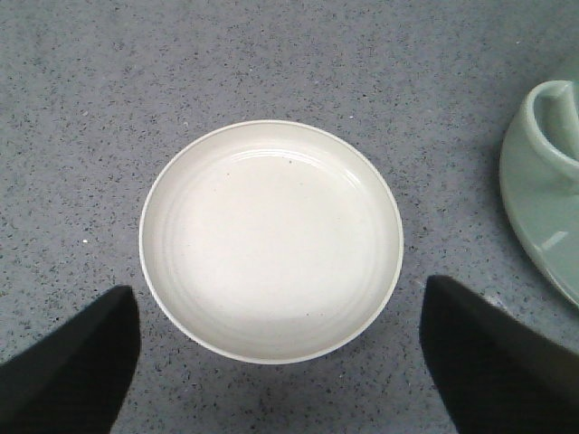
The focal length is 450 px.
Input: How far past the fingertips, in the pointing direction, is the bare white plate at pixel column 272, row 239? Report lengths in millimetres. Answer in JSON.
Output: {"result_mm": 208}
